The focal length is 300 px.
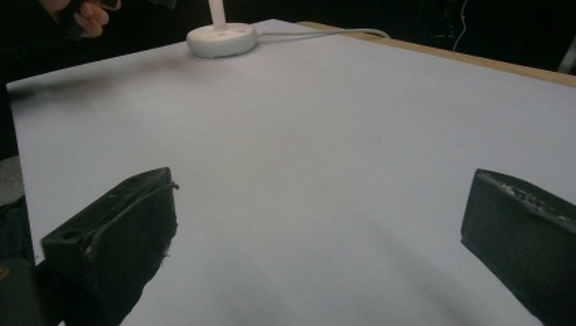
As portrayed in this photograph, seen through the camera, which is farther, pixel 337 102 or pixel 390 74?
pixel 390 74

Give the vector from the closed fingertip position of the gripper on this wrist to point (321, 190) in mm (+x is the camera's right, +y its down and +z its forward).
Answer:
(16, 14, 107)

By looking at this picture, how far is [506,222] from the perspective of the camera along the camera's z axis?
0.245 ft

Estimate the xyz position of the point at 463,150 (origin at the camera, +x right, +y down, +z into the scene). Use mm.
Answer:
(149, -11, 249)

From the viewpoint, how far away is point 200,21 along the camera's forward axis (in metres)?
0.663

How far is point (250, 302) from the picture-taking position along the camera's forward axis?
15.5 centimetres

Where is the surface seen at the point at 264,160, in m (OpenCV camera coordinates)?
(-0.020, -0.001, 0.252)

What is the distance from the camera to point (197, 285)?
0.538ft

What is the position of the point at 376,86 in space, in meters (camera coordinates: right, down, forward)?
(0.109, -0.093, 0.360)

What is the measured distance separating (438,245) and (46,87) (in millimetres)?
523

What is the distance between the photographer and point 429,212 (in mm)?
196

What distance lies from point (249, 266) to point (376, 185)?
11.0 cm

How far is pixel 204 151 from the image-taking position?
0.881ft

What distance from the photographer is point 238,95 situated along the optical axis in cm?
35.9

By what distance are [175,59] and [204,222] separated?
375mm

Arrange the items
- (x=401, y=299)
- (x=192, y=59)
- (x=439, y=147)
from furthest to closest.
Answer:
1. (x=192, y=59)
2. (x=439, y=147)
3. (x=401, y=299)

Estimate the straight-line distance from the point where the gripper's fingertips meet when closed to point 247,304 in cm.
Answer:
8.4

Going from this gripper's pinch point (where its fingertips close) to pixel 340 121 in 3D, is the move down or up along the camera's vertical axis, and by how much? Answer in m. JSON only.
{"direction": "up", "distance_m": 0.048}

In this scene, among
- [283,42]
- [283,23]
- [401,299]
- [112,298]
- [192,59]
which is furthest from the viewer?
[283,23]

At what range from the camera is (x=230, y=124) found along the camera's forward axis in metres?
0.306

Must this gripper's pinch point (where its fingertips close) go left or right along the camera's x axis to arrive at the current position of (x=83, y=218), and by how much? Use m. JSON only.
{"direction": "left", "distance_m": 0.053}

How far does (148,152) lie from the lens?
272 millimetres

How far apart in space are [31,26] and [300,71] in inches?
12.73

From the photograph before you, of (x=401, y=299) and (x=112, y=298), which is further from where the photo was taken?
(x=401, y=299)

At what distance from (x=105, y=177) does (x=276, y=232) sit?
0.160 meters

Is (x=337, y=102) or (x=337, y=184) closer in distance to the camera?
(x=337, y=184)
